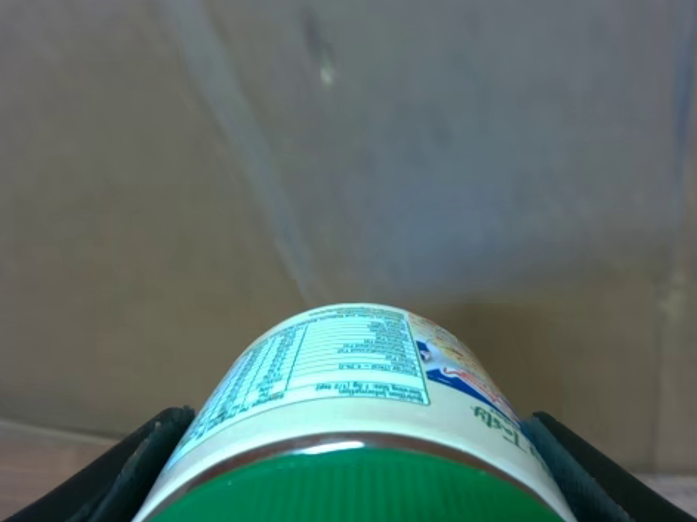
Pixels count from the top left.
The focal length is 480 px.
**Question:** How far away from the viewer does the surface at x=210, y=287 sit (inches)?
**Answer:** Close to 8.5 inches.

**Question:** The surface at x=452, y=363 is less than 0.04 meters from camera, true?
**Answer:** no

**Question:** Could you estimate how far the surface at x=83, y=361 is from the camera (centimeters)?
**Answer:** Roughly 29.1 centimeters from the viewpoint.

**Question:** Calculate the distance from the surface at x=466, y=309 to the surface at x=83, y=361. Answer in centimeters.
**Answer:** Somewhere around 23.4 centimeters.

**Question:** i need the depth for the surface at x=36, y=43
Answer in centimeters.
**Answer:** It's roughly 16.0 centimeters from the lens.

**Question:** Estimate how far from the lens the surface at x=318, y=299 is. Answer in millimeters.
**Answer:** I'd estimate 203 millimeters.

